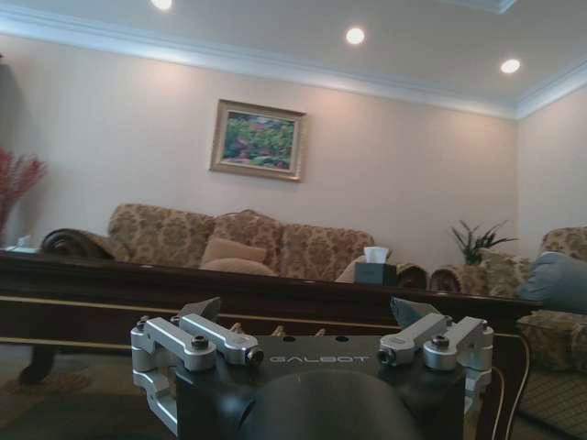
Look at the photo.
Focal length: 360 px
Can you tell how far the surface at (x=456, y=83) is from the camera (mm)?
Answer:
3515 mm
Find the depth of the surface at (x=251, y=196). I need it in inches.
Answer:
124.0 in
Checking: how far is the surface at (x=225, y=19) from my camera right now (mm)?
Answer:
2937 mm
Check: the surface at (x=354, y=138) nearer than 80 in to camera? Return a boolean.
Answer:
False
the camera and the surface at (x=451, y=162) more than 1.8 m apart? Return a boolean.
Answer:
True
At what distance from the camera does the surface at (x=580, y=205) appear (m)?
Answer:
2.902 m
